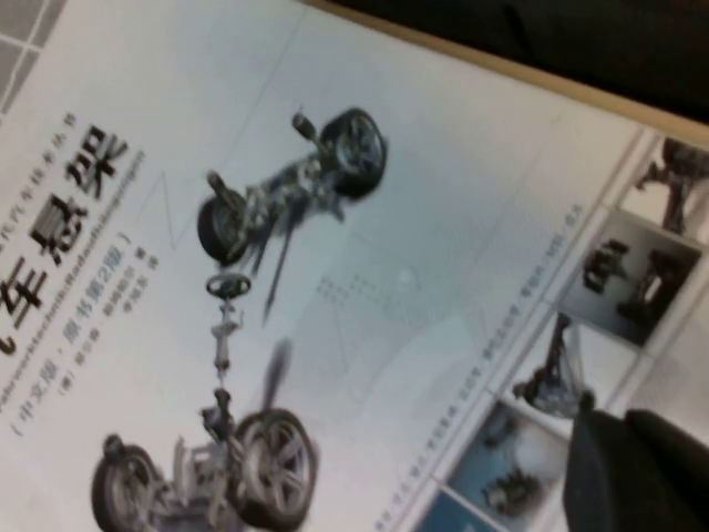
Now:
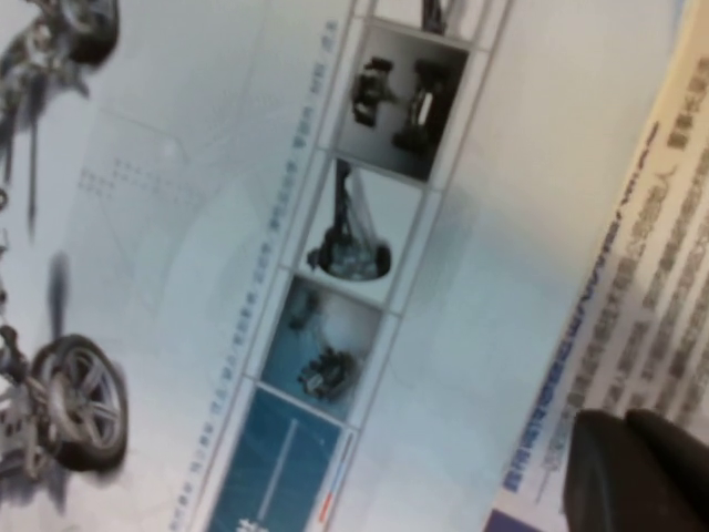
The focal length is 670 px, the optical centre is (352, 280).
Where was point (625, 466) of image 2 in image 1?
on the gripper
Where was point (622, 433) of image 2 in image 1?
on the gripper
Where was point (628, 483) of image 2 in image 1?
on the gripper
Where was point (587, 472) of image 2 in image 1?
on the gripper
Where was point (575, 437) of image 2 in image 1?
on the gripper
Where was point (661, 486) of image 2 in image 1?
on the gripper
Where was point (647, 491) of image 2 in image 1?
on the gripper
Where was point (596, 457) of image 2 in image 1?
on the gripper
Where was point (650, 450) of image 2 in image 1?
on the gripper
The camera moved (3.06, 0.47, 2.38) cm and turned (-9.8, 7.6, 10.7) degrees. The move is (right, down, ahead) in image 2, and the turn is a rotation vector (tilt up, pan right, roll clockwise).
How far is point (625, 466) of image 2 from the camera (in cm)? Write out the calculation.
Same point in image 1: it moves with the camera, so can't triangulate
Depth ≈ 9.3 cm
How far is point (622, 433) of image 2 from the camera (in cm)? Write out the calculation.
Same point in image 1: it moves with the camera, so can't triangulate
Depth ≈ 10.4 cm
